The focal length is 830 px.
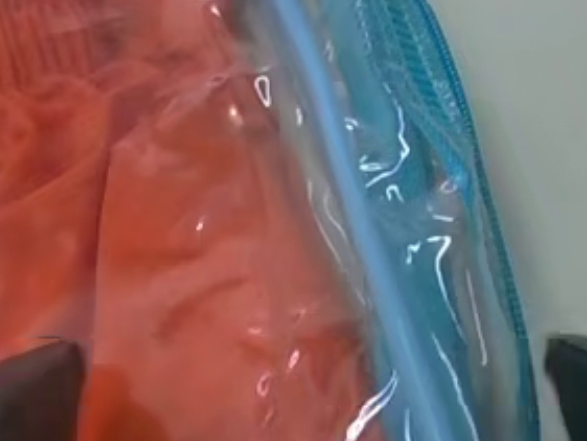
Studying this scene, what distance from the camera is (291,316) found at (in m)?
0.104

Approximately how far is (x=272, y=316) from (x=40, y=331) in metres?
0.032

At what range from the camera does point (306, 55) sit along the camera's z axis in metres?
0.129

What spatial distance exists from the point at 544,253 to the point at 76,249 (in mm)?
69

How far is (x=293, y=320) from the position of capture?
10.4cm

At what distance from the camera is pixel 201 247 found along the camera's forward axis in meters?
0.113

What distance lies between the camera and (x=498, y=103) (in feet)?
0.477

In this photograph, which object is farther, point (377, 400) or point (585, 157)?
point (585, 157)

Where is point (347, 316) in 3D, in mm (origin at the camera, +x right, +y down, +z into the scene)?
(7, 12, 103)

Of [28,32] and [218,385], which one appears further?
[28,32]

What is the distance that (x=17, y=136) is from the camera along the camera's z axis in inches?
5.13

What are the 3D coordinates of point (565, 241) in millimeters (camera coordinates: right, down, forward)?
(41, 3, 127)

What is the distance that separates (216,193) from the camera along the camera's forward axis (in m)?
0.118

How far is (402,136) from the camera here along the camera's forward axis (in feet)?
0.402

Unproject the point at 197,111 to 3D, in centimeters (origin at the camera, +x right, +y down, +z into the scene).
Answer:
(-1.5, -1.7, 12.8)

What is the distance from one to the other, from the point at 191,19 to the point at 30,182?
41 millimetres

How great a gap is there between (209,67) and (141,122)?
15 mm

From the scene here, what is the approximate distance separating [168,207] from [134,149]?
0.013 metres

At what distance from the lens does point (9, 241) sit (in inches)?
4.65
